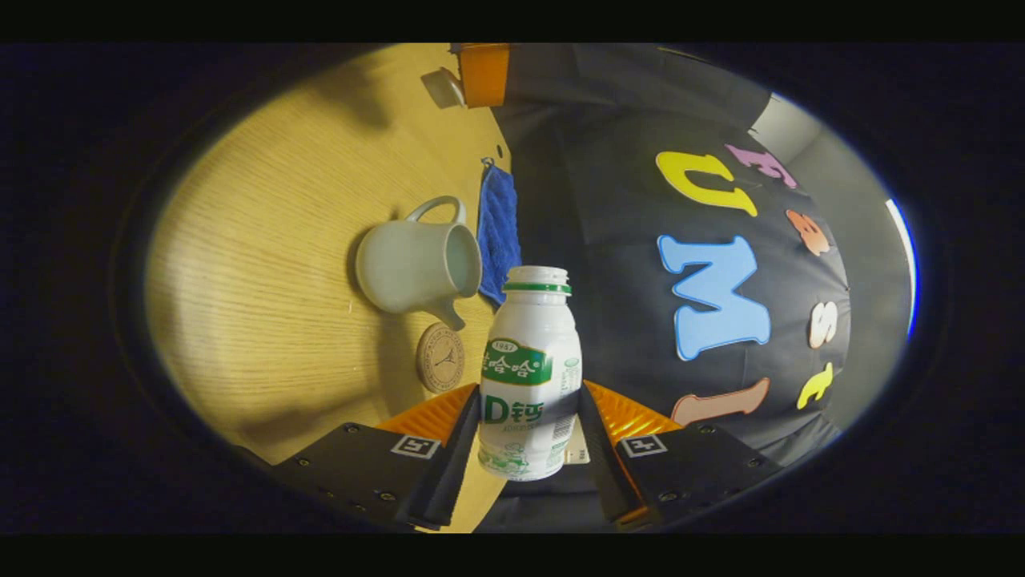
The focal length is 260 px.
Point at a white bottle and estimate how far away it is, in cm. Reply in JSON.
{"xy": [532, 367], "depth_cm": 11.7}
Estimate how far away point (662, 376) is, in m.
0.49
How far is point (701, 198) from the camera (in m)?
0.53
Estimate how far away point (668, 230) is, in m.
0.55
